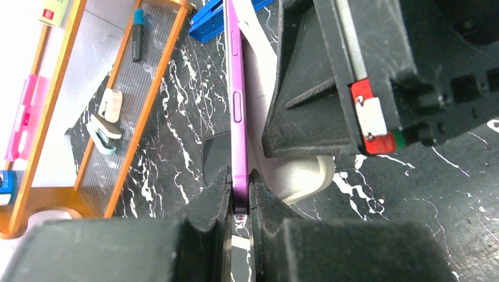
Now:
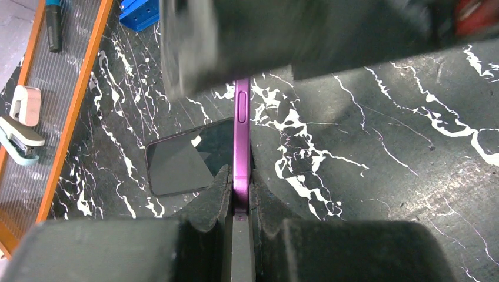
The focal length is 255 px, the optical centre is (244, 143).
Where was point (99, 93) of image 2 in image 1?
[167, 96]
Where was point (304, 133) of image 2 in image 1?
hidden
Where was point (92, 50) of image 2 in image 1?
[165, 59]
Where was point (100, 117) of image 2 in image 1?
[166, 116]
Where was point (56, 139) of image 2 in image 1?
[130, 134]
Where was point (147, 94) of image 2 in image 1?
[207, 96]
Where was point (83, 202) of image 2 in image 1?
[147, 189]
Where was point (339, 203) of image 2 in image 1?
[382, 201]
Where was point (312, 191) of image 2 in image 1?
[354, 188]
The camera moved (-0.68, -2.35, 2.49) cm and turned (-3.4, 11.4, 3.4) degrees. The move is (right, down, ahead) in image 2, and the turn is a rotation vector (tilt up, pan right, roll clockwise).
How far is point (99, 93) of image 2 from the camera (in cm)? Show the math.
Match in image 1: (167, 96)
Lens distortion: small
With the camera's turn undone = (167, 96) rotated by (3.4, -11.4, -3.4) degrees = (102, 82)
Disparity in y = 82 - 93 = -11 px
Pixels from centre = 82 - 143 = -61 px
Depth = (focal length × move down - pixels from centre × move ahead) / disparity = (255 × (-2.35) - (-61) × 2.49) / (-11) = (-599.25 - (-151.89)) / (-11) = -447.36 / (-11) = 40.7 cm
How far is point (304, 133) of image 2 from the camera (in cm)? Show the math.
Match in image 1: hidden, so can't triangulate
Estimated depth ≈ 26.3 cm
